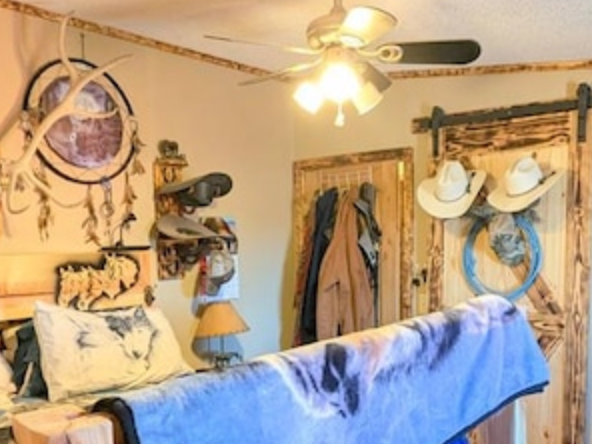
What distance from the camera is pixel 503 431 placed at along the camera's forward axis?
1.73 metres

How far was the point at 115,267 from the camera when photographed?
3014 millimetres

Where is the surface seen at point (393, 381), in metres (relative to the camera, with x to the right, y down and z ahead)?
(0.21, 0.35, 1.27)

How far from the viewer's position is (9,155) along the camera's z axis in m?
2.76

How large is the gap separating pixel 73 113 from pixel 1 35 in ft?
1.35

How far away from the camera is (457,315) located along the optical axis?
1534mm

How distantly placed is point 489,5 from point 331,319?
185 centimetres

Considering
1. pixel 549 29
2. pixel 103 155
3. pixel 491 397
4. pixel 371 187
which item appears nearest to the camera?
pixel 491 397

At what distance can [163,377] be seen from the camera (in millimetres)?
2546

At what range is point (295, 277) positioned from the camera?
3959mm

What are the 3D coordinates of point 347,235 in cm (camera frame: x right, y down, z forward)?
(30, 9, 354)

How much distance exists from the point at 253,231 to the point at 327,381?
2.68 meters

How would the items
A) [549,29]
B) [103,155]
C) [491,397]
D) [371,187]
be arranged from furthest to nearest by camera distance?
[371,187]
[103,155]
[549,29]
[491,397]

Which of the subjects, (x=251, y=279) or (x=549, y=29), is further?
(x=251, y=279)

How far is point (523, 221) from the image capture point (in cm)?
306

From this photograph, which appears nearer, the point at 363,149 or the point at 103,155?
the point at 103,155

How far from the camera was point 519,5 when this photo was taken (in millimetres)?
2317

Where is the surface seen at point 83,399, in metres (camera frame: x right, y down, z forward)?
(-0.81, 0.68, 2.30)

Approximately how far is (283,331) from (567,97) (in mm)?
2147

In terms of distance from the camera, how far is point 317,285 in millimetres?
3638

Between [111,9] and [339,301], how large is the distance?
1846 millimetres

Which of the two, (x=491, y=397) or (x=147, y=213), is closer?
(x=491, y=397)

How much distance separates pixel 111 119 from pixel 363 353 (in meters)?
2.28
